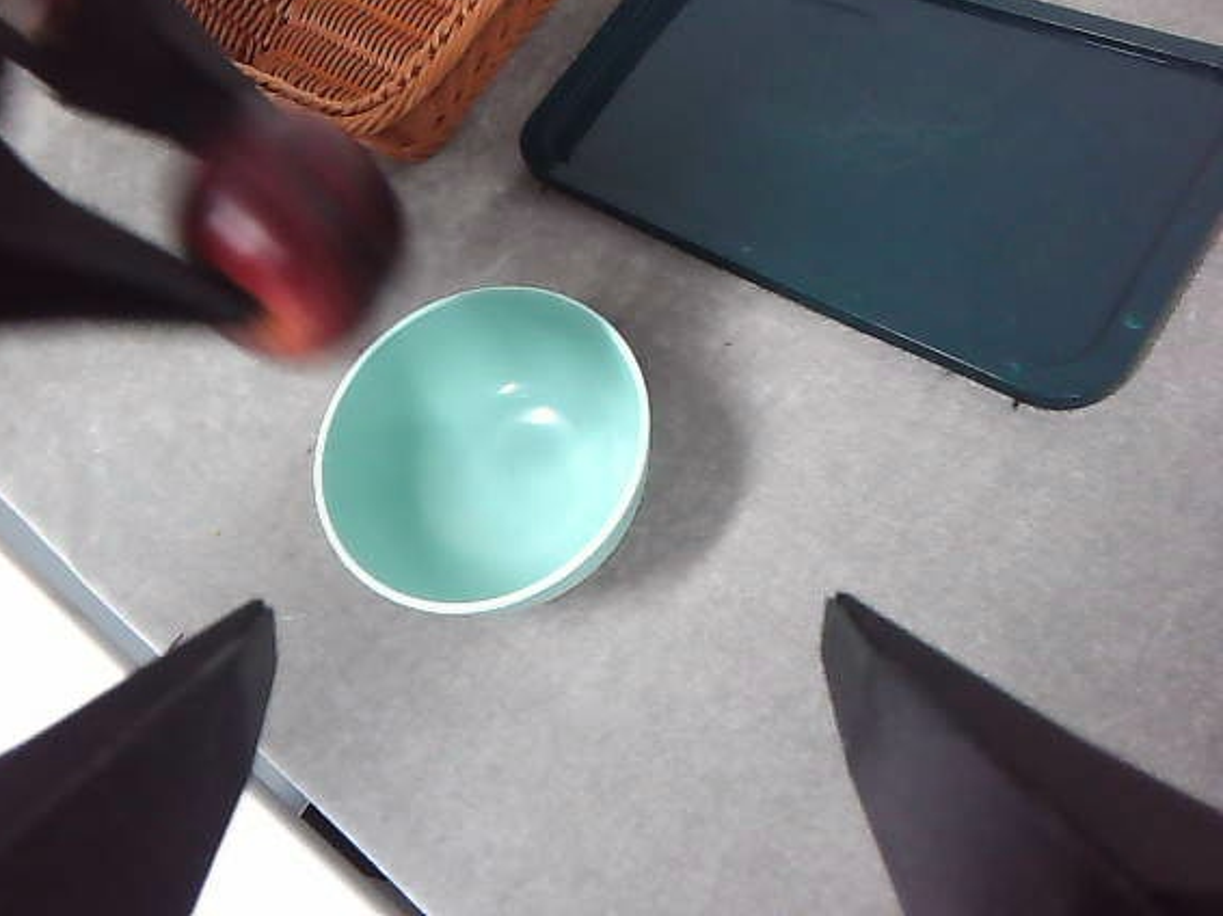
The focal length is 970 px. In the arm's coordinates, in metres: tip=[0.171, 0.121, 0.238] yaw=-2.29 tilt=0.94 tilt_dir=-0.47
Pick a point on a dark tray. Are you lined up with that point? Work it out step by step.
Dark tray: at (975, 171)
Where the gripper would land, going straight down: (768, 831)
Gap right in the picture ~ 0.104 m
Gap up in the picture ~ 0.232 m
Picture right, in the arm's axes = (cos(yaw), sin(yaw)) = (cos(-2.29), sin(-2.29)) = (-0.659, -0.752)
Picture up, in the arm's axes = (-sin(yaw), cos(yaw)) = (0.752, -0.659)
Move = gap right * picture right + gap up * picture up = 0.104 * (-0.659, -0.752) + 0.232 * (0.752, -0.659) = (0.106, -0.231) m
Target = tip + move = (0.171, 0.121) + (0.106, -0.231) = (0.277, -0.110) m
Distance to move = sqrt(0.106**2 + (-0.231)**2) = 0.254 m
Lined up (within 0.02 m)? 0.254 >= 0.02, so no
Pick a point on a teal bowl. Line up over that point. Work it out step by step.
Teal bowl: at (480, 452)
Where the gripper would land, going straight down: (768, 831)
Gap right in the picture ~ -0.098 m
Gap up in the picture ~ 0.139 m
Picture right, in the arm's axes = (cos(yaw), sin(yaw)) = (cos(-2.29), sin(-2.29)) = (-0.659, -0.752)
Picture up, in the arm's axes = (-sin(yaw), cos(yaw)) = (0.752, -0.659)
Move = gap right * picture right + gap up * picture up = -0.098 * (-0.659, -0.752) + 0.139 * (0.752, -0.659) = (0.169, -0.018) m
Target = tip + move = (0.171, 0.121) + (0.169, -0.018) = (0.340, 0.103) m
Distance to move = sqrt(0.169**2 + (-0.018)**2) = 0.170 m
Lined up before moving (within 0.02 m)? 0.170 >= 0.02, so no
